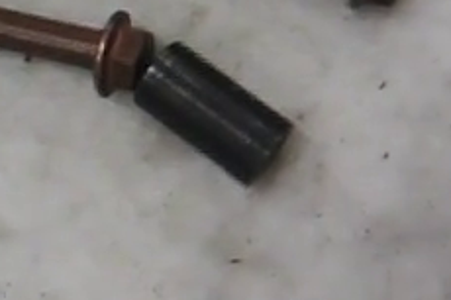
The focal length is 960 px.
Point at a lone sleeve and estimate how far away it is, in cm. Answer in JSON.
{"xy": [212, 110], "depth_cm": 21.6}
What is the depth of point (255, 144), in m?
0.214
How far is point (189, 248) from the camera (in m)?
0.226
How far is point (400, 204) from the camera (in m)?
0.223
